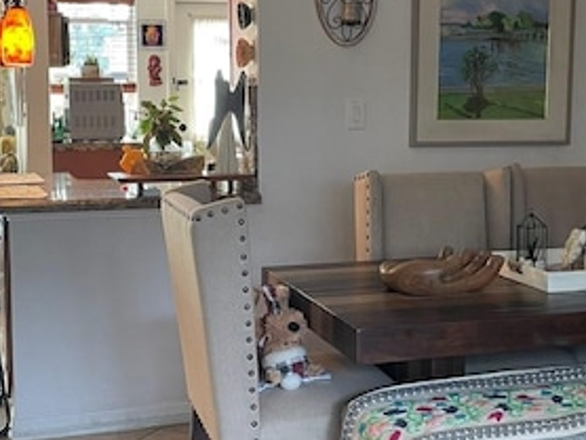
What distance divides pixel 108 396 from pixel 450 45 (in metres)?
1.93

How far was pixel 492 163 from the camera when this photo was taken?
13.9 ft

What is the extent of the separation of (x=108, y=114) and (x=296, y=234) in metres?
1.40

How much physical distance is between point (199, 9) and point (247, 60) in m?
4.05

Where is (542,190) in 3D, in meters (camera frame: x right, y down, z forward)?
(0.93, -0.11, 3.74)

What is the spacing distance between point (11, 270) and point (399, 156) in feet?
5.12

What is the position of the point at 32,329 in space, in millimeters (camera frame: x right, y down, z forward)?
(-957, 401, 3813)

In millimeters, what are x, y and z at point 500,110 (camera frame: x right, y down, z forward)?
(869, -459, 4207)

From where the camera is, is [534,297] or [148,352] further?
[148,352]

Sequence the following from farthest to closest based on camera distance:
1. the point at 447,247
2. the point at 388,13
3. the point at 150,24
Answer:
1. the point at 150,24
2. the point at 388,13
3. the point at 447,247

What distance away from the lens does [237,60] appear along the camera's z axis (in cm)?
429

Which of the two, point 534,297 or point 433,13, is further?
point 433,13

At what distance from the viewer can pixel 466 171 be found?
4058 millimetres

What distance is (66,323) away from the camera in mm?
3851

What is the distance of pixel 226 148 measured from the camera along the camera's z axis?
4.01 meters

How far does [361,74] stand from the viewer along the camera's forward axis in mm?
4012

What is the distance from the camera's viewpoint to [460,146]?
4.17m

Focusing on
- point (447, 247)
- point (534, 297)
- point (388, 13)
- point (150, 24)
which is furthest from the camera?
point (150, 24)

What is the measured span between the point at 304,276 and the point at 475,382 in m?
0.65

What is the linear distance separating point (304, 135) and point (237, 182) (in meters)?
0.32

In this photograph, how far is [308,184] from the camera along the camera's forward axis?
13.1ft

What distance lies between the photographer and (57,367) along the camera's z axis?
3.86 m
